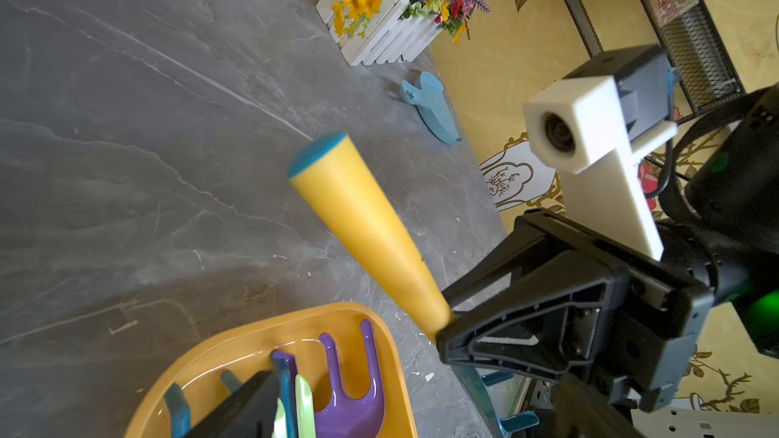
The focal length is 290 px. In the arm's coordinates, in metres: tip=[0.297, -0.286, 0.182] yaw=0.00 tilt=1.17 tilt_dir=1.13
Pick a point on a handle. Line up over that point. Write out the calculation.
Handle: at (365, 217)
Spot straight below the gripper: (231, 396)
Gap right in the image ≈ -0.028 m (measured in the arm's xy plane; from this camera angle, the point appears right of the landing spot)
Gap up in the image ≈ 0.047 m
Image right, in the arm's axes = (cos(yaw), sin(yaw)) = (cos(0.00), sin(0.00)) = (1.000, 0.000)
Image up, in the arm's axes = (-sin(yaw), cos(yaw)) = (0.000, 1.000)
Move = gap right * image right + gap up * image up = -0.028 * (1.000, 0.000) + 0.047 * (0.000, 1.000) = (-0.028, 0.047) m
New position = tip + move = (0.297, -0.286) + (-0.028, 0.047) = (0.269, -0.239) m
Length of the move = sqrt((-0.028)^2 + 0.047^2) = 0.055 m
Lined up before moving (within 0.02 m)? 0.055 >= 0.02, so no
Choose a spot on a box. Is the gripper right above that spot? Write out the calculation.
Box: at (262, 328)
Spot straight below the gripper: (231, 396)
Gap right in the image ≈ -0.012 m (measured in the arm's xy plane; from this camera angle, the point appears right of the landing spot)
Gap up in the image ≈ 0.032 m
Image right, in the arm's axes = (cos(yaw), sin(yaw)) = (cos(0.00), sin(0.00)) = (1.000, 0.000)
Image up, in the arm's axes = (-sin(yaw), cos(yaw)) = (0.000, 1.000)
Move = gap right * image right + gap up * image up = -0.012 * (1.000, 0.000) + 0.032 * (0.000, 1.000) = (-0.012, 0.032) m
New position = tip + move = (0.297, -0.286) + (-0.012, 0.032) = (0.285, -0.254) m
Length of the move = sqrt((-0.012)^2 + 0.032^2) = 0.034 m
Lined up (within 0.02 m)? 0.034 >= 0.02, so no
